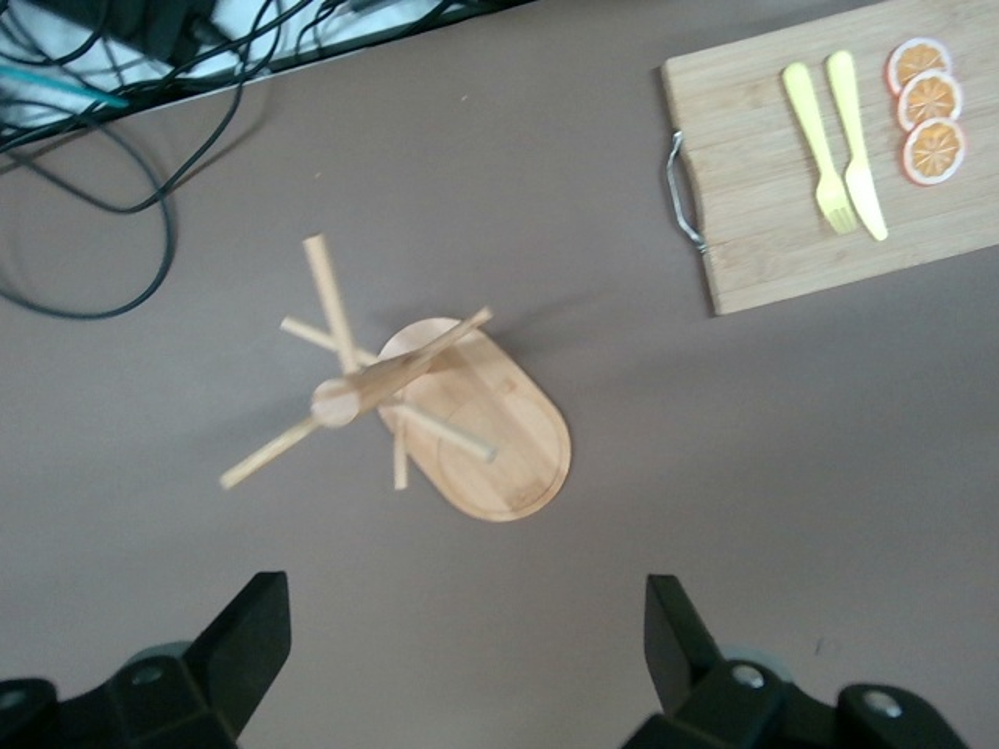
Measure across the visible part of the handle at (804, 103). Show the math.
True span ≈ 10.0 cm
Opposite edges: (791, 63), (826, 170)
Span in the image = √((826 - 791)² + (170 - 63)²) = 113 px
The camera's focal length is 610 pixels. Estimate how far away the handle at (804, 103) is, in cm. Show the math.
Distance = focal length × true span / span in the image = 610 × 10.0 / 113 = 54.0 cm
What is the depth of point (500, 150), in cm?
56.8
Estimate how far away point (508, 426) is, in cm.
58.4
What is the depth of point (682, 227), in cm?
57.1
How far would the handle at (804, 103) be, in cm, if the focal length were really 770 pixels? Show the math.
Distance = focal length × true span / span in the image = 770 × 10.0 / 113 = 68.1 cm
